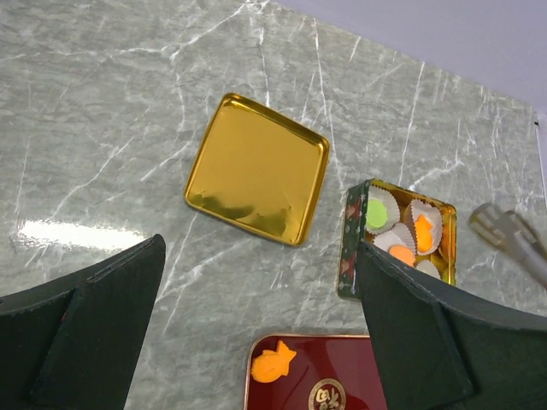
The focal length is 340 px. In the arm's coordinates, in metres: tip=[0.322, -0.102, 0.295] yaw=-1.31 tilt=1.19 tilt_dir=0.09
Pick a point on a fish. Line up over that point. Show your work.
Fish: at (270, 365)
Where the gripper would land: (176, 278)
Offset right in the image ≈ 0.116 m
Offset up in the image ≈ -0.099 m
Image right, in the arm's axes = (cos(yaw), sin(yaw)) = (cos(-1.31), sin(-1.31)) = (0.258, -0.966)
Image up, in the arm's axes = (-sin(yaw), cos(yaw)) = (0.966, 0.258)
Move = offset right × image right + offset up × image up = 0.116 × (0.258, -0.966) + (-0.099) × (0.966, 0.258) = (-0.066, -0.138) m
Target = tip + move = (0.322, -0.102) + (-0.066, -0.138) = (0.256, -0.240) m
Distance to move = √((-0.066)² + (-0.138)²) = 0.153 m
Already lined up (within 0.02 m)? 0.153 ≥ 0.02, so no
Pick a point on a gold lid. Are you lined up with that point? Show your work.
Gold lid: at (257, 174)
Where the gripper would land: (176, 278)
Offset right in the image ≈ 0.096 m
Offset up in the image ≈ 0.145 m
Image right, in the arm's axes = (cos(yaw), sin(yaw)) = (cos(-1.31), sin(-1.31)) = (0.258, -0.966)
Image up, in the arm's axes = (-sin(yaw), cos(yaw)) = (0.966, 0.258)
Move = offset right × image right + offset up × image up = 0.096 × (0.258, -0.966) + 0.145 × (0.966, 0.258) = (0.165, -0.055) m
Target = tip + move = (0.322, -0.102) + (0.165, -0.055) = (0.487, -0.157) m
Distance to move = √(0.165² + (-0.055)²) = 0.174 m
Lined up (within 0.02 m)? 0.174 ≥ 0.02, so no
